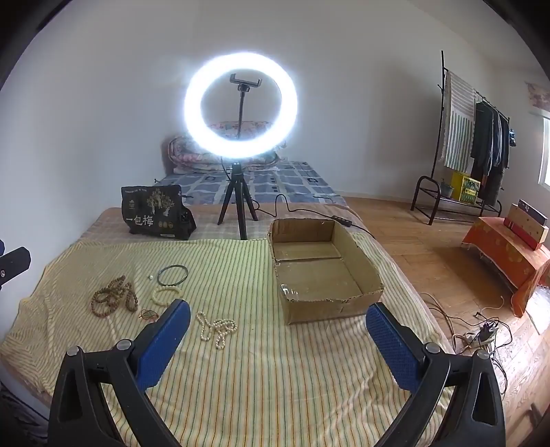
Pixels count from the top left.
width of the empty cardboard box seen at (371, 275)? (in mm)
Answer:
About 187 mm across.
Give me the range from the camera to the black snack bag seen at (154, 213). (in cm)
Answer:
About 51.2 cm from the camera.
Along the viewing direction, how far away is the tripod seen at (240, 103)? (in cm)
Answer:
Around 40.8 cm.
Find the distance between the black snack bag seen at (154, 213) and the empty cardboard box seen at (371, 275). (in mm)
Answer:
Somewhere around 550 mm.
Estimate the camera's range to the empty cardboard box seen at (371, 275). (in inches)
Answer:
Maybe 13.9 in.
